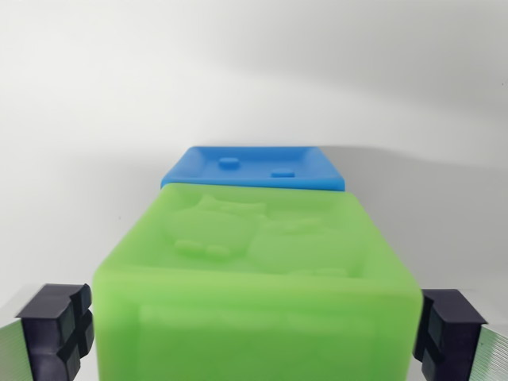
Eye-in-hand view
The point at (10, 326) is 4 inches above the tabletop.
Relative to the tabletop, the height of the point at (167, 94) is 0 inches.
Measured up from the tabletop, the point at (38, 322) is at 3 inches.
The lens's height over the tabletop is 6 inches.
